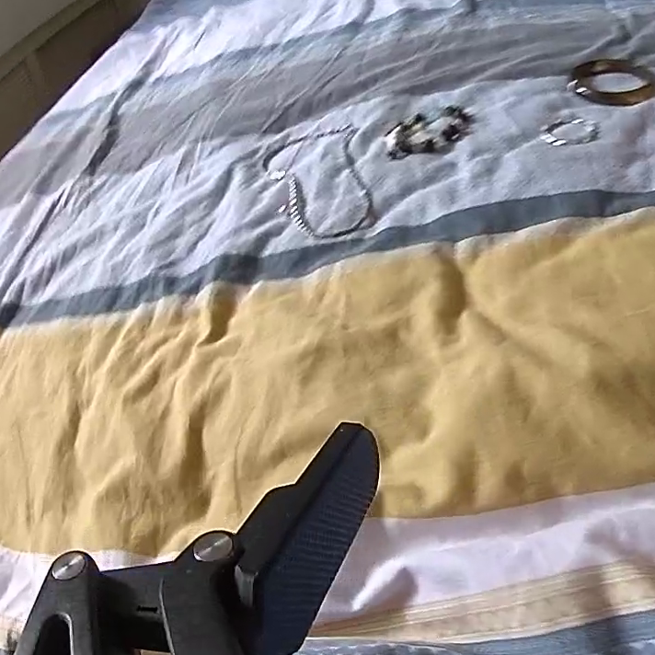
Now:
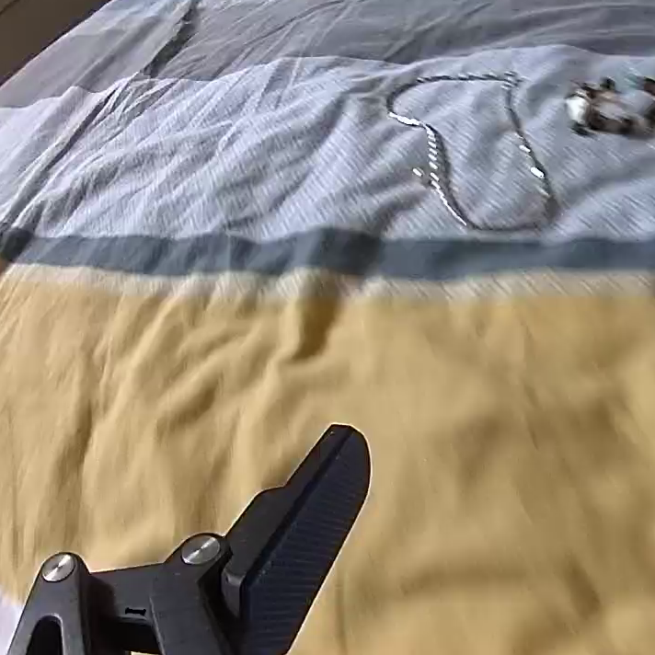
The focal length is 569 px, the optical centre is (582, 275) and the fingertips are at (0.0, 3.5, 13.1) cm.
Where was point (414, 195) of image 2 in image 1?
[280, 224]
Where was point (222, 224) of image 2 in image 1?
[156, 268]
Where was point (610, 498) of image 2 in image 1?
[393, 382]
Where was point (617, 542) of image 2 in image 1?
[396, 408]
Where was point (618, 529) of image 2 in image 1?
[397, 400]
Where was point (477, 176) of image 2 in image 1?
[322, 203]
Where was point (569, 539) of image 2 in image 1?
[364, 409]
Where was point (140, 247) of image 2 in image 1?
[101, 295]
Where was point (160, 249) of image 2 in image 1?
[116, 294]
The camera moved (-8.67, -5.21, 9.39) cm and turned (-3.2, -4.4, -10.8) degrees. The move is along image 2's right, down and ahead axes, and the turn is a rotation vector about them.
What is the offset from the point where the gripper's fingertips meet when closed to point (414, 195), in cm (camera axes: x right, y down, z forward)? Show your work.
In image 1: (280, 224)
Lens distortion: too large to triangulate
Depth ≈ 27.1 cm
Right of the camera ≈ -8.3 cm
Down from the camera ≈ -4.0 cm
From the fingertips = (right, down, depth) - fingertips = (-8.3, -4.0, 27.1) - (0.0, 3.5, 13.1) = (-8.3, -7.5, 14.0) cm
Between the fingers? no
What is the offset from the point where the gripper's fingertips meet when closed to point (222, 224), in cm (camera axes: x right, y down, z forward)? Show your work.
In image 1: (156, 268)
Lens distortion: too large to triangulate
Depth ≈ 24.9 cm
Right of the camera ≈ -18.5 cm
Down from the camera ≈ -2.6 cm
From the fingertips = (right, down, depth) - fingertips = (-18.5, -2.6, 24.9) - (0.0, 3.5, 13.1) = (-18.5, -6.1, 11.8) cm
Between the fingers? no
